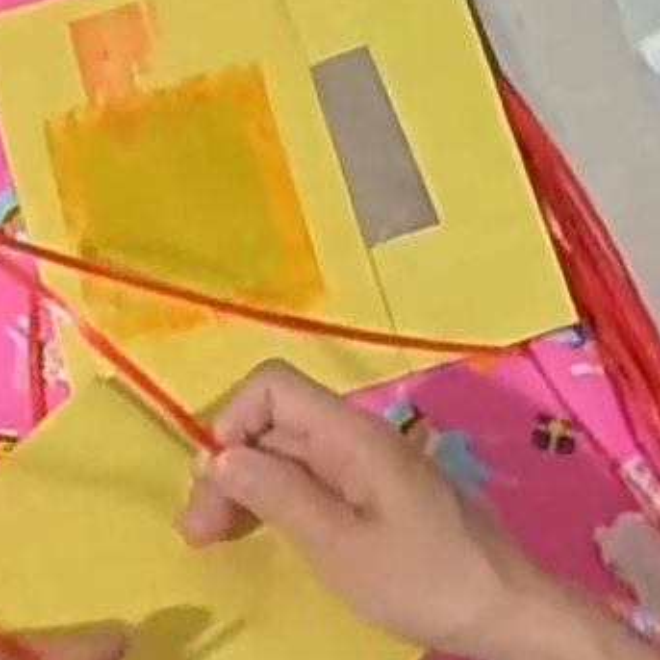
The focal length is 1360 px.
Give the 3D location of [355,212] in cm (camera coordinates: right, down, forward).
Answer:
(1.2, -6.0, 70.4)

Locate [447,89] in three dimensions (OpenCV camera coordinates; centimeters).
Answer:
(6.0, -12.4, 71.8)

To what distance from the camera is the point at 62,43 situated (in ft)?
2.362

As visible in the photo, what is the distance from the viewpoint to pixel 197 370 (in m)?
0.659

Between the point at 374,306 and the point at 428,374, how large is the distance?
0.043 m

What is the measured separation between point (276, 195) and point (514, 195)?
12.0 cm

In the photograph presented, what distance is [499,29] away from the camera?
28.64 inches

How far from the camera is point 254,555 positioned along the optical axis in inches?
19.79

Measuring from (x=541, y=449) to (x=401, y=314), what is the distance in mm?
95

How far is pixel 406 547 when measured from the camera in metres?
0.449

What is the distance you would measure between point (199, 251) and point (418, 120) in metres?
0.133

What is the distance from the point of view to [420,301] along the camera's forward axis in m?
0.691

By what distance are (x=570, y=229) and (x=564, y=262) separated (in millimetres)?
17

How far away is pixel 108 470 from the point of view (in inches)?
19.69

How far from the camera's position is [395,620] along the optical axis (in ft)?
1.478

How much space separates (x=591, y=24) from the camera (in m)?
0.630

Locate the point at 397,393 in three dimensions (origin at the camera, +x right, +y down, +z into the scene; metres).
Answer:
(0.032, 0.031, 0.678)
